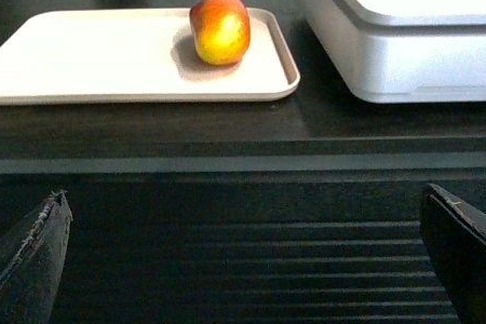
Distance between end-effector fingertips and the beige tray? A rough figure will do.
Answer:
0.39m.
